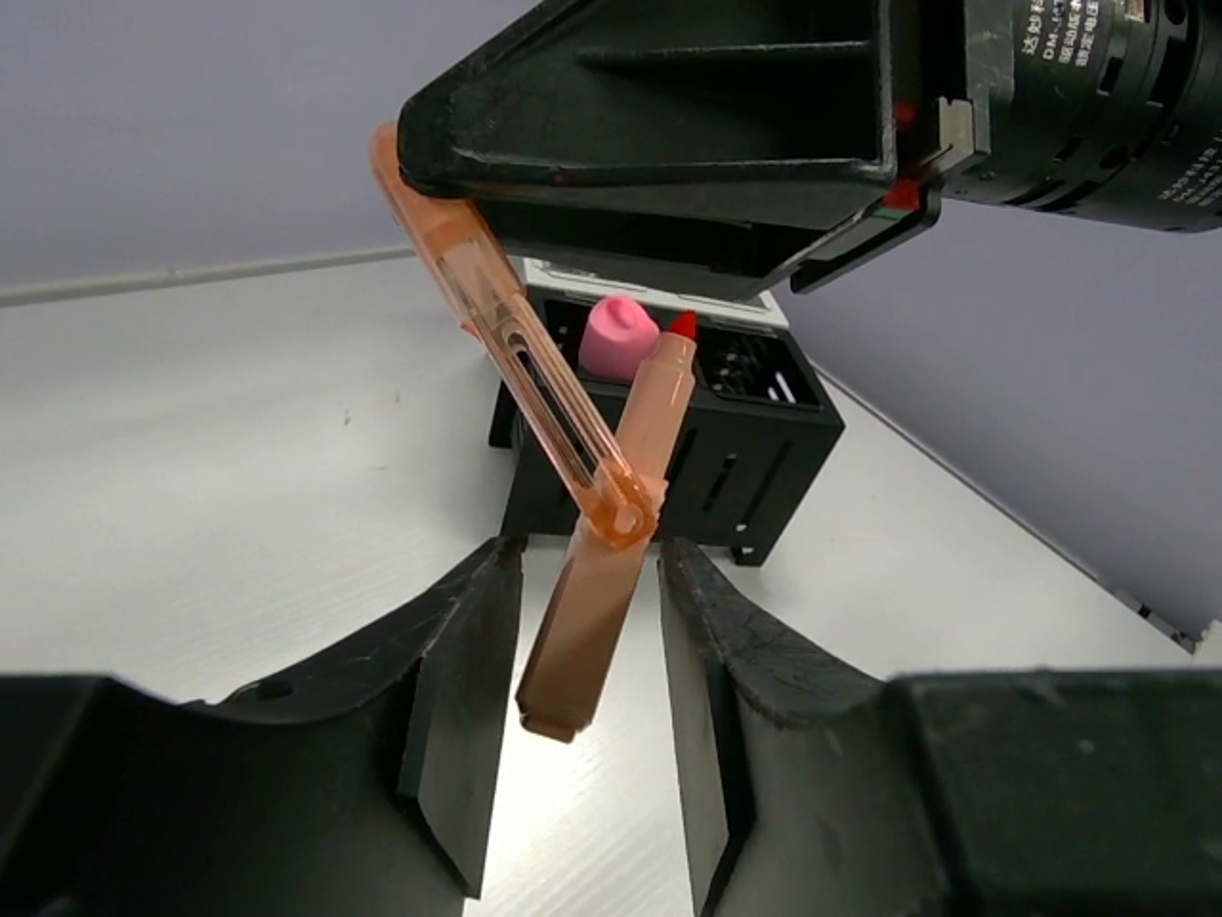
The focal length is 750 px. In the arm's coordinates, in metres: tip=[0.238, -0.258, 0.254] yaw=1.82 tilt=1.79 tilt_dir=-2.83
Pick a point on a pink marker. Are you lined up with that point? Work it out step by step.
Pink marker: at (621, 333)
Going straight down, the gripper lands at: (587, 550)
Offset right in the picture ≈ 0.033 m
Offset up in the picture ≈ 0.264 m
Picture right, in the arm's axes = (cos(yaw), sin(yaw)) = (cos(1.82), sin(1.82)) = (-0.247, 0.969)
Picture up, in the arm's axes = (-sin(yaw), cos(yaw)) = (-0.969, -0.247)
Move = offset right × picture right + offset up × picture up = 0.033 × (-0.247, 0.969) + 0.264 × (-0.969, -0.247) = (-0.264, -0.033) m
New position = tip + move = (0.238, -0.258) + (-0.264, -0.033) = (-0.026, -0.291) m
Length of the move = √((-0.264)² + (-0.033)²) = 0.266 m
Lined up (within 0.02 m)? 0.266 ≥ 0.02, so no
